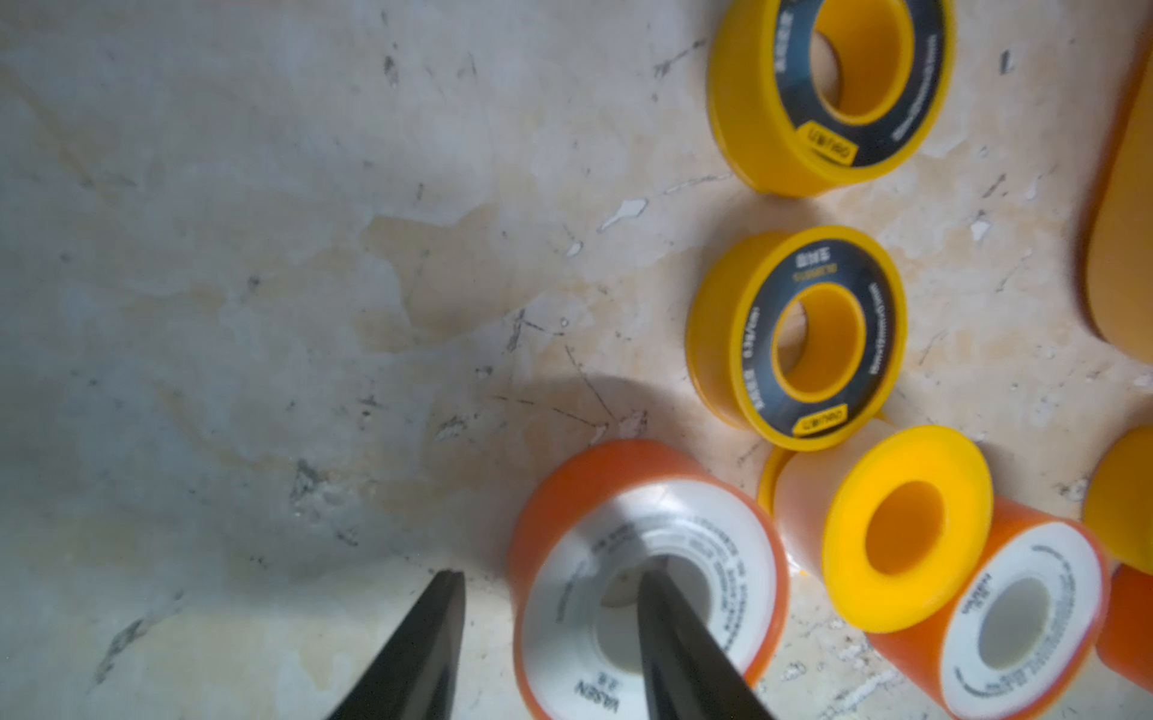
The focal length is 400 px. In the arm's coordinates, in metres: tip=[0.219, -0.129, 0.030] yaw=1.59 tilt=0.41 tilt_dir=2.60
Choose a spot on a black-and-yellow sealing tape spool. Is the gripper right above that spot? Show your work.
Black-and-yellow sealing tape spool: at (826, 268)
Where the gripper would land: (559, 589)
Gap right in the picture ≈ 0.070 m
Gap up in the picture ≈ 0.071 m
Picture right, in the arm's axes = (cos(yaw), sin(yaw)) = (cos(1.59), sin(1.59)) = (-0.019, 1.000)
Picture up, in the arm's axes = (-sin(yaw), cos(yaw)) = (-1.000, -0.019)
Move = gap right × picture right + gap up × picture up = 0.070 × (-0.019, 1.000) + 0.071 × (-1.000, -0.019) = (-0.072, 0.069) m
New position = tip + move = (0.219, -0.129) + (-0.072, 0.069) = (0.147, -0.060) m
Length of the move = √((-0.072)² + 0.069²) = 0.100 m
Lined up (within 0.02 m)? 0.100 ≥ 0.02, so no
